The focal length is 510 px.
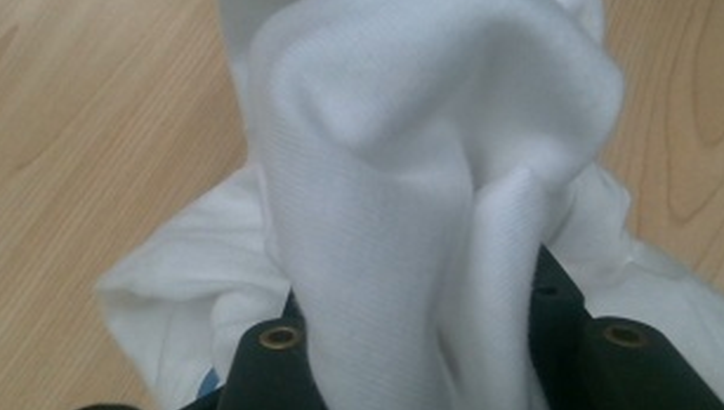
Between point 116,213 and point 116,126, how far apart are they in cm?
3.8

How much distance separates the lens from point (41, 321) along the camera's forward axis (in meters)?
0.176

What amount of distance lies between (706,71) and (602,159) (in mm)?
48

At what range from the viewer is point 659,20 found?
179mm

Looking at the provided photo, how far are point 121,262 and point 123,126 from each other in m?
0.058

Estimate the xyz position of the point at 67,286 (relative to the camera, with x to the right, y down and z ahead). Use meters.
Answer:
(-0.103, 0.029, 0.179)

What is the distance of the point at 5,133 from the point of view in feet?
0.692

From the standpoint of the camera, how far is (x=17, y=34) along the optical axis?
9.10 inches

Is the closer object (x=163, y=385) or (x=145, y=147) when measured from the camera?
(x=163, y=385)

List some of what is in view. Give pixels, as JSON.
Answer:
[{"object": "cloth", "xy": [425, 156]}]

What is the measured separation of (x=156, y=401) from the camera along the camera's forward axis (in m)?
0.153

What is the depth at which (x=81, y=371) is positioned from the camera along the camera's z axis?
167 millimetres

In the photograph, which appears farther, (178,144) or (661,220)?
(178,144)

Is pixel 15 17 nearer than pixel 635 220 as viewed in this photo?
No

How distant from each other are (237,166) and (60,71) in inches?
3.83

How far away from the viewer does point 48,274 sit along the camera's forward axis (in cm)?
18.2

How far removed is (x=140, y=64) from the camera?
21.2cm

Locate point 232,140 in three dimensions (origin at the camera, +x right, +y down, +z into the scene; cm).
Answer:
(-4.8, -2.4, 19.0)
